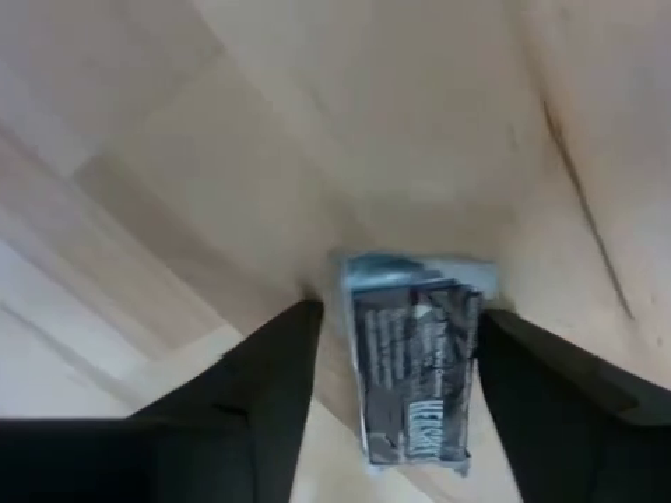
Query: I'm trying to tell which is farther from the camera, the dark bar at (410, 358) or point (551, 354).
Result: That's the dark bar at (410, 358).
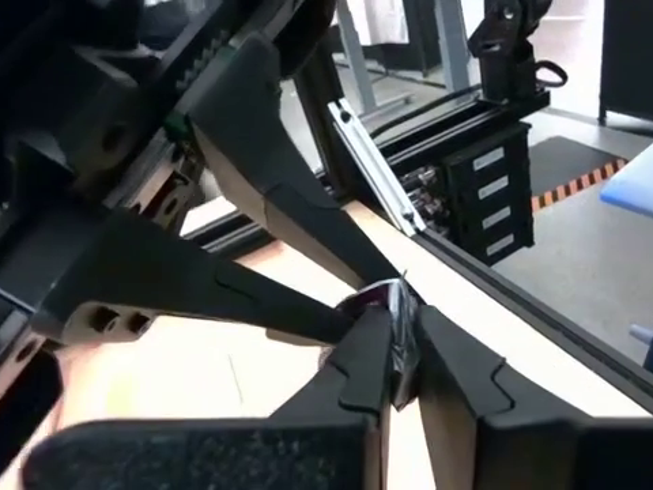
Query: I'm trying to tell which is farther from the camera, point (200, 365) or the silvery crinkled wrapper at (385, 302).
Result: That's point (200, 365).
